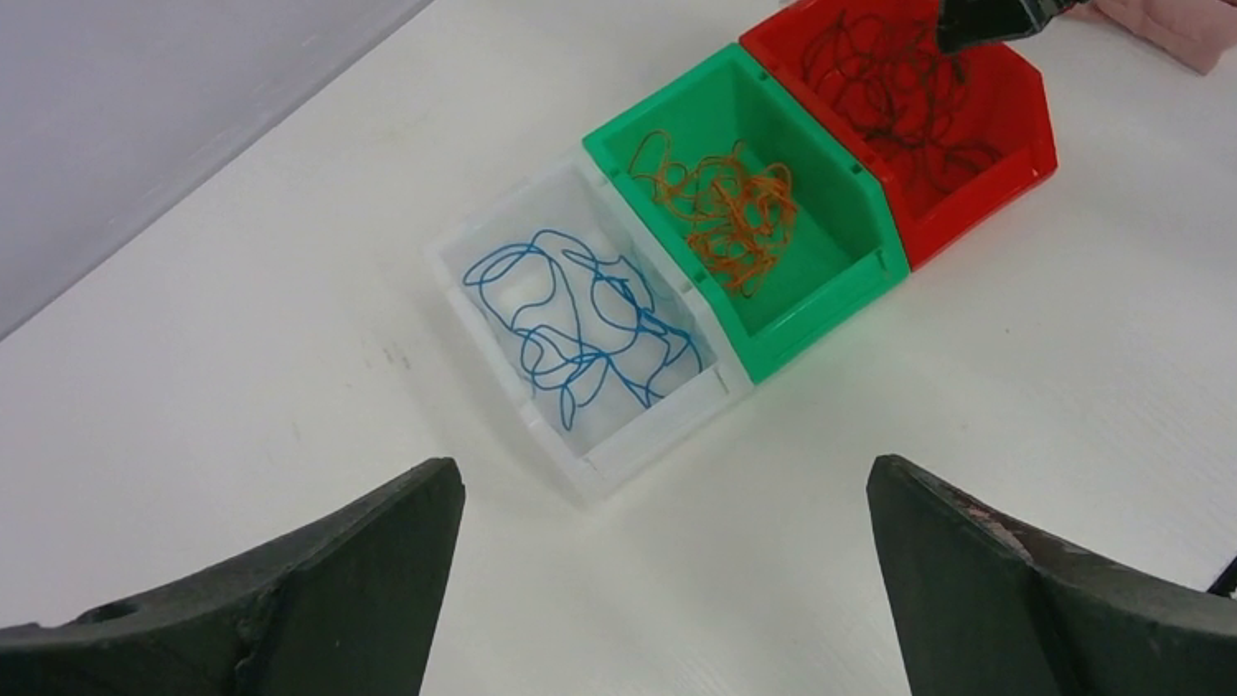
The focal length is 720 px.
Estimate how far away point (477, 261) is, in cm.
44.9
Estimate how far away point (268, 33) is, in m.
0.56
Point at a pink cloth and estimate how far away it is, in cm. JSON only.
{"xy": [1193, 14], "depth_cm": 48.2}
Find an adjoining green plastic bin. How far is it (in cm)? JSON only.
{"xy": [721, 104], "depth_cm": 47.6}
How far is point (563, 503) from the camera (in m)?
0.45
